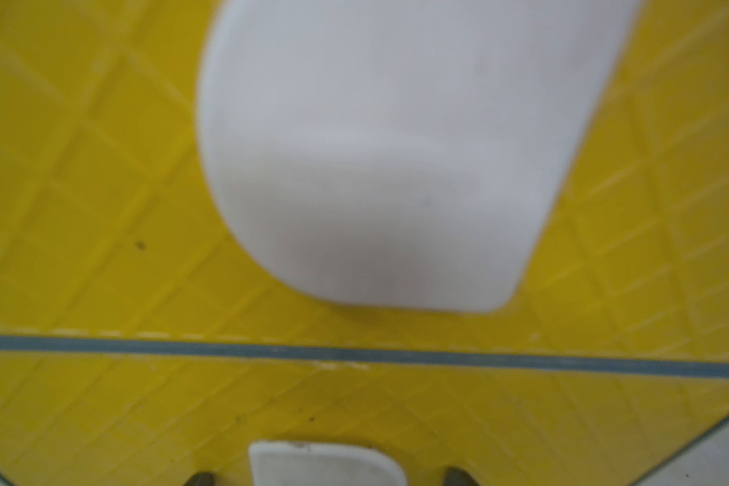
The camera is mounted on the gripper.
The camera is separated from the small white handle by 8.9 cm.
